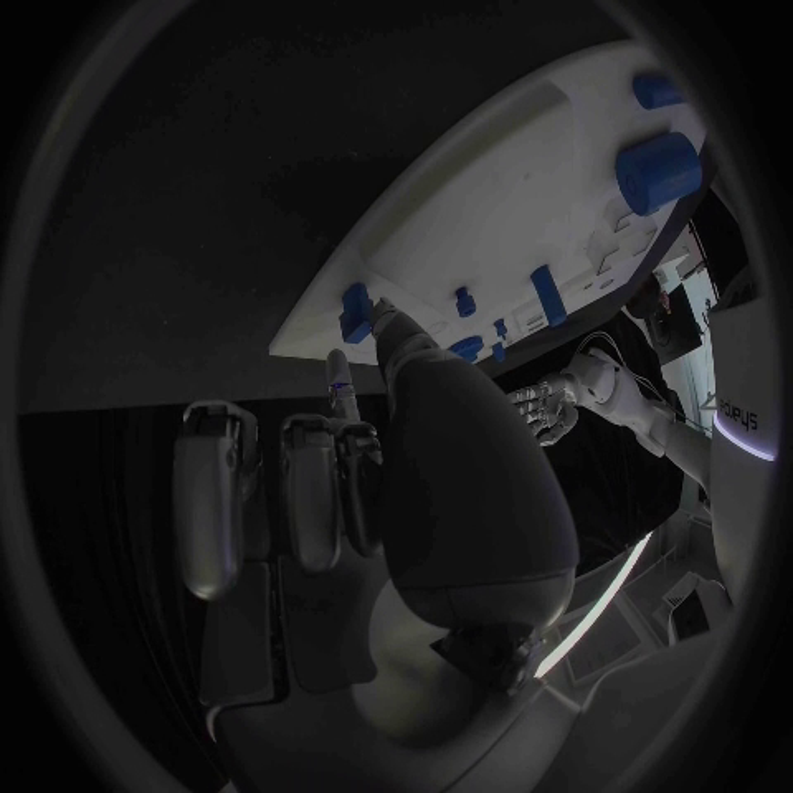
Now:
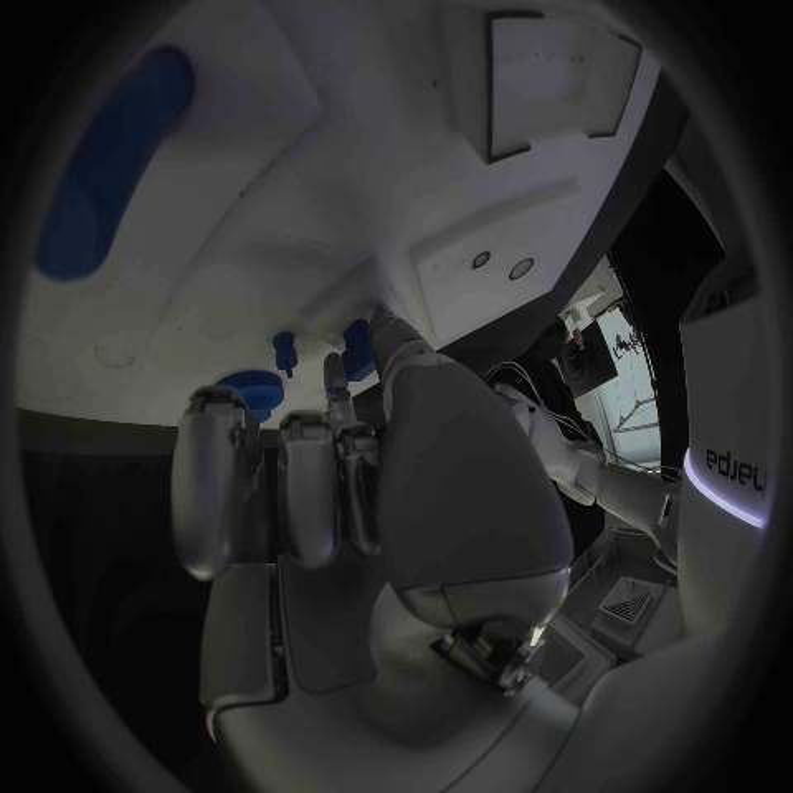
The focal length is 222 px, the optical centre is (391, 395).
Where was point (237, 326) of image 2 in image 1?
[489, 316]
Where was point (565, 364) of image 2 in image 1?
[654, 328]
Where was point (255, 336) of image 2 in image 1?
[491, 320]
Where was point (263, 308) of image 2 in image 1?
[503, 309]
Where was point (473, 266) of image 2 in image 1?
[583, 289]
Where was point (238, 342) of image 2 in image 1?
[483, 323]
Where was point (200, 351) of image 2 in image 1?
[467, 326]
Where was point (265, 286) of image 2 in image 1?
[510, 302]
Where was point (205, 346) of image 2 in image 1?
[471, 324]
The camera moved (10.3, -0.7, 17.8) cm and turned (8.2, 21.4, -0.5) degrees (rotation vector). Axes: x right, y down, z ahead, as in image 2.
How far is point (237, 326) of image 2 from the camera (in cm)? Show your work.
Match in image 1: (489, 316)
Lens distortion: too large to triangulate
Depth ≈ 10.1 cm
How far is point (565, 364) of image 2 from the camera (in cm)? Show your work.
Match in image 1: (654, 328)
Lens distortion: too large to triangulate
Depth ≈ 133.2 cm
